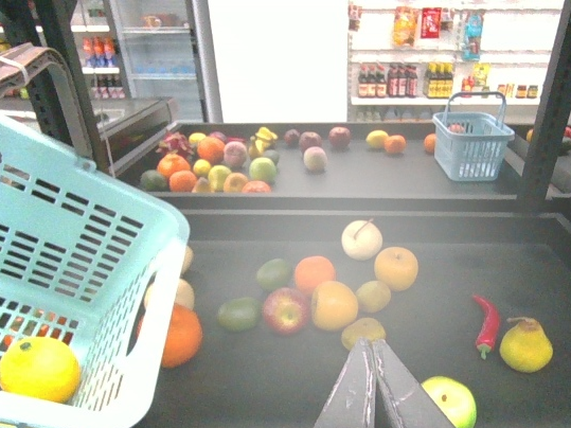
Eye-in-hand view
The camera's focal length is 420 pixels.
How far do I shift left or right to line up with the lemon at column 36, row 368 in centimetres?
30.3 cm to the left
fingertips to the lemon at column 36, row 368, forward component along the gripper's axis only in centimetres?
22.8 cm
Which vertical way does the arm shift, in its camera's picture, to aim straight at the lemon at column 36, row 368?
Down
